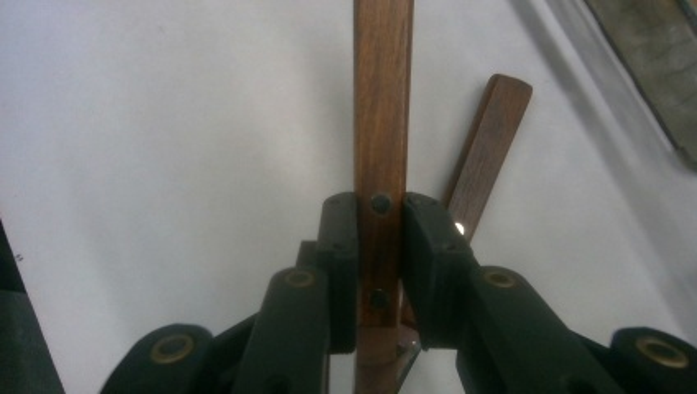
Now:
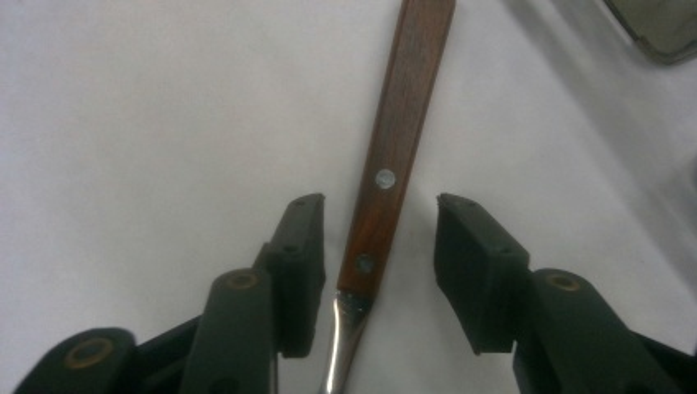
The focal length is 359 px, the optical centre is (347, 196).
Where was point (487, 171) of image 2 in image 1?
[538, 238]
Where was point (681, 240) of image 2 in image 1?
out of view
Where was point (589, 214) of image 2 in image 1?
[623, 289]
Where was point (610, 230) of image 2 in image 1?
[640, 307]
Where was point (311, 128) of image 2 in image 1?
hidden
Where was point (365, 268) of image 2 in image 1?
moved
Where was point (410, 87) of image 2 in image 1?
[486, 157]
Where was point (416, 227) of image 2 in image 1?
hidden
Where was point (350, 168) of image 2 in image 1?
hidden
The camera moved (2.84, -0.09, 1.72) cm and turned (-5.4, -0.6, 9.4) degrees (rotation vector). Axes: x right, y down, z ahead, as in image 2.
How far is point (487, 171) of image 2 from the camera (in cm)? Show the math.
Match in image 1: (538, 238)
Lens distortion: small
Corrected for the turn = (538, 238) rotated by (5.4, 0.6, -9.4) degrees = (544, 172)
Parallax in x = 544 - 487 = 57 px
Pixels from centre = 544 - 347 = 197 px
Depth = (focal length · move right - pixels from centre · move ahead) / parallax = (359 · 2.84 - 197 · 1.72) / 57 = (1019.56 - 338.84) / 57 = 680.72 / 57 = 11.9 cm
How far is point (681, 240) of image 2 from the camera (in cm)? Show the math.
Match in image 1: out of view, so can't triangulate
Depth by eye ≈ 11.5 cm
